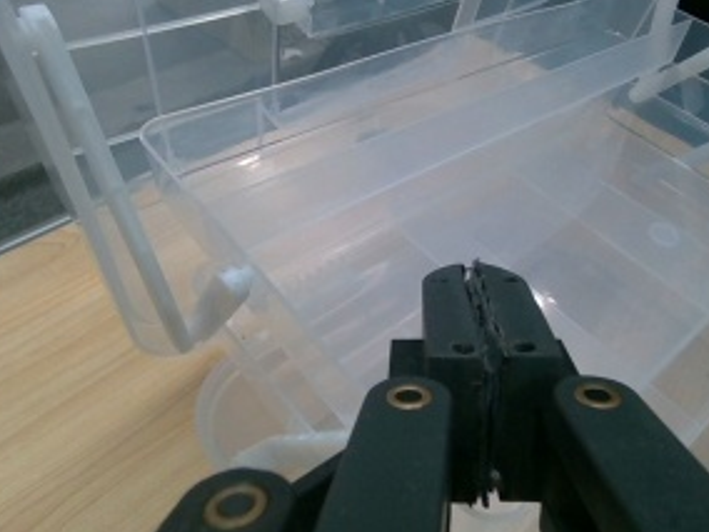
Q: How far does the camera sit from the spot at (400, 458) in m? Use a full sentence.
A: The spot at (400, 458) has a depth from the camera of 0.060m.
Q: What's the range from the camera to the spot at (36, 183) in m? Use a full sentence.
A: Measured from the camera, the spot at (36, 183) is 1.315m away.
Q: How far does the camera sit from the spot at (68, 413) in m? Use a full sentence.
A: The spot at (68, 413) appears at a camera distance of 0.315m.
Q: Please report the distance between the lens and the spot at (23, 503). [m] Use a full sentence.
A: The estimated depth of the spot at (23, 503) from the camera is 0.282m.
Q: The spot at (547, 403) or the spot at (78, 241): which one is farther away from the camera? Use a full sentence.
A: As for the spot at (547, 403) and the spot at (78, 241), the farther away is the spot at (78, 241).
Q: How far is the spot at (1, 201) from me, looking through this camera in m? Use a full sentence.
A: The spot at (1, 201) sits 1.272m from the camera.
